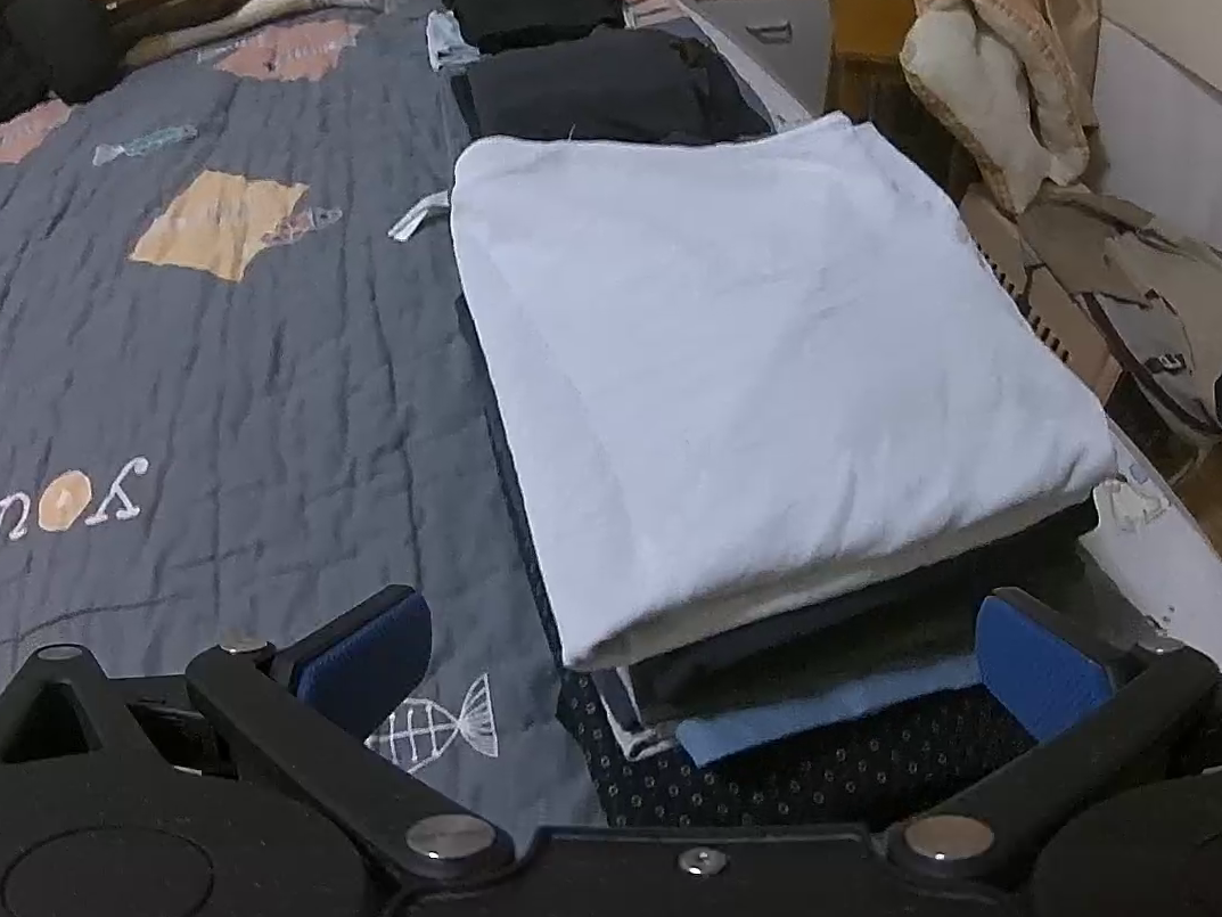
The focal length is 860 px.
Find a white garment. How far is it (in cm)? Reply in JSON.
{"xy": [771, 387], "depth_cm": 37.3}
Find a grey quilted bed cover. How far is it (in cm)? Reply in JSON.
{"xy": [177, 408], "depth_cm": 64.5}
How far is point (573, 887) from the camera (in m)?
0.055
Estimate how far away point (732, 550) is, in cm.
32.6
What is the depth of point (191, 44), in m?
1.243
